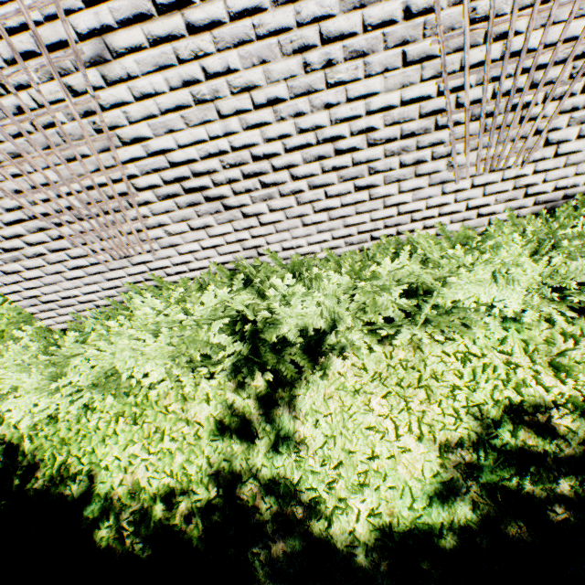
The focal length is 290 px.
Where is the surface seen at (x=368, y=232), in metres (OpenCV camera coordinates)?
(0.76, -0.59, 2.89)

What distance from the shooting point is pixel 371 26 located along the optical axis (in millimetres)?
1783

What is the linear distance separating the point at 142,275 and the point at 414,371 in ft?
9.73

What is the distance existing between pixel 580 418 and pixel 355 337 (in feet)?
6.49

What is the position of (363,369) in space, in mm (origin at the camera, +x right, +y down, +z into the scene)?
(693, 756, 2863)

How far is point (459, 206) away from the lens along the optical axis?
2.74 m

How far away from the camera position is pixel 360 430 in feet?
8.66

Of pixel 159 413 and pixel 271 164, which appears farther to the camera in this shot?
pixel 159 413

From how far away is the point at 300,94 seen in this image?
2.02 meters

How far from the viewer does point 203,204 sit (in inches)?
101

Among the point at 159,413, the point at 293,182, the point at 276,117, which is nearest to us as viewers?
the point at 276,117

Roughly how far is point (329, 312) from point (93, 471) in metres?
3.17

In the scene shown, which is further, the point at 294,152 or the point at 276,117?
the point at 294,152

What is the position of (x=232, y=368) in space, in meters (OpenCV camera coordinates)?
(-0.57, 0.72, 2.78)

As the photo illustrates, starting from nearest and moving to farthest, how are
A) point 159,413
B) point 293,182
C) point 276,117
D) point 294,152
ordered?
point 276,117, point 294,152, point 293,182, point 159,413

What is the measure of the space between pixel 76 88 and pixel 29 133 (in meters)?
0.53

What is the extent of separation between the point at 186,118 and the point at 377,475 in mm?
3314

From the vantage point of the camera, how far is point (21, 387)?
337 cm

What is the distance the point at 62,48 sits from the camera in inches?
69.7

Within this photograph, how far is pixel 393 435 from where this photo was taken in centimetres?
271

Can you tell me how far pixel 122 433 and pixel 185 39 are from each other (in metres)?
3.67

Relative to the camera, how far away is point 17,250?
9.17 ft
